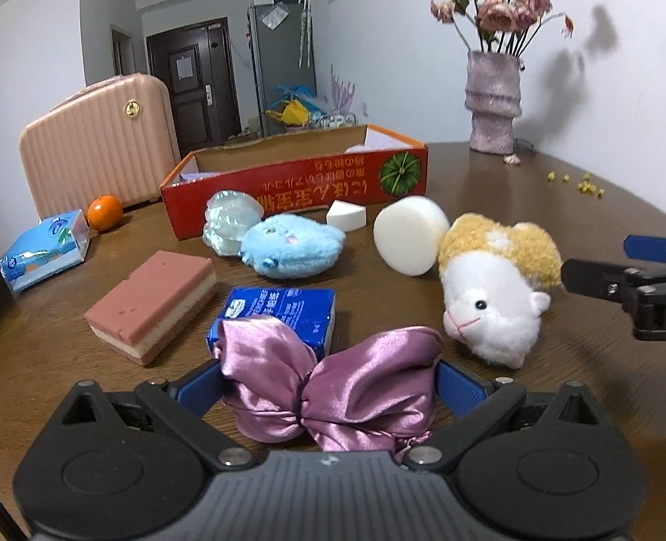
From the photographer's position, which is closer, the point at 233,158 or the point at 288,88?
the point at 233,158

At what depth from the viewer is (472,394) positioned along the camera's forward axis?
0.329 feet

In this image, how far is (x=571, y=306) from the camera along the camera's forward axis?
0.715 ft

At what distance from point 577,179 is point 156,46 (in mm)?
5053

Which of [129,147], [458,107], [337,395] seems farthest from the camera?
[458,107]

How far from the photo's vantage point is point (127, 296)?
21.8 centimetres

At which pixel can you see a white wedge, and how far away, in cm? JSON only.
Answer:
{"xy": [345, 214], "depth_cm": 33.9}

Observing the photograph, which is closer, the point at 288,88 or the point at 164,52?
the point at 288,88

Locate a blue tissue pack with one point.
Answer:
[278, 313]

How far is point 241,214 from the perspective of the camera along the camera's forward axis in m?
0.298

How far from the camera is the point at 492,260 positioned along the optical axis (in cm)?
18.8

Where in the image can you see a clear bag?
(229,219)

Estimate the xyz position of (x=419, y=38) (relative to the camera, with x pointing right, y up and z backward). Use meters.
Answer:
(0.367, 0.994, -1.097)

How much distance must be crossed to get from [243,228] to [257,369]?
7.68 inches

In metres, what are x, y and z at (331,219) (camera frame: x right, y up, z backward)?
(-0.002, 0.053, -0.339)

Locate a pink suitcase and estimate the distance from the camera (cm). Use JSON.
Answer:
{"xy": [98, 142], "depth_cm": 41.9}

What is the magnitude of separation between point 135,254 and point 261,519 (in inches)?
15.57

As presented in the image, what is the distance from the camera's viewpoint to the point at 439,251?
0.239 metres

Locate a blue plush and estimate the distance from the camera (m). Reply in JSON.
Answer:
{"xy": [294, 251], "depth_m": 0.254}

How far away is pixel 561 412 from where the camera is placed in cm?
6.7

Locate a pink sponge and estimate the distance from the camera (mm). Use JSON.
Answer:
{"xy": [155, 299], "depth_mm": 213}

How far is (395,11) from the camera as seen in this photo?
3.847ft

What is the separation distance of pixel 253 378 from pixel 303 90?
2.791m
